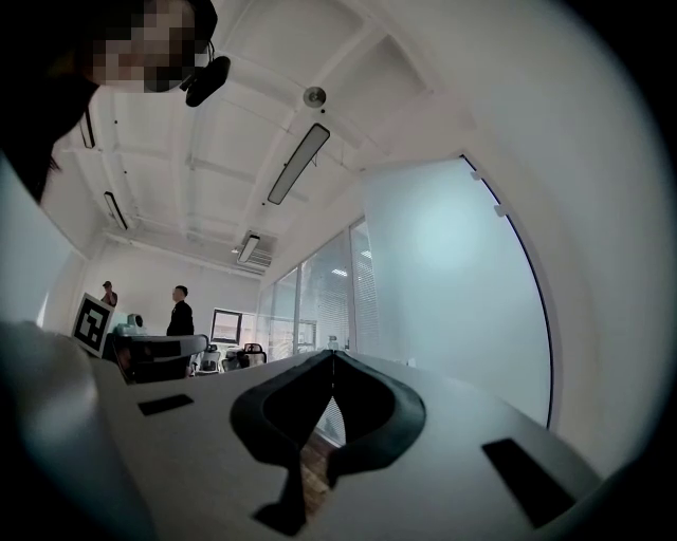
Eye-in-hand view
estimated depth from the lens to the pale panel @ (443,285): 0.7 meters
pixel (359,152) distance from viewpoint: 2.1 meters
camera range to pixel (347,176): 2.2 meters
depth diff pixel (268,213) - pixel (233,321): -0.7 meters
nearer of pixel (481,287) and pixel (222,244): pixel (481,287)
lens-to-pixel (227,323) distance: 4.0 meters
